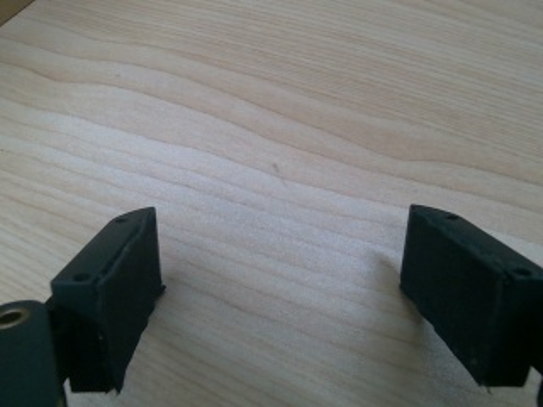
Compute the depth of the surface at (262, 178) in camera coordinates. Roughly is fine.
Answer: 12 cm.
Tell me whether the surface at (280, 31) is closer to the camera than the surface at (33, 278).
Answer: Nope.
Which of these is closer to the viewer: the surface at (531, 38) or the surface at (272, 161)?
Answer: The surface at (272, 161).
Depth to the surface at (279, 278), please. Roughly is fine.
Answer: 11 cm.
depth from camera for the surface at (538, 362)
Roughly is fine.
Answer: 6 cm.
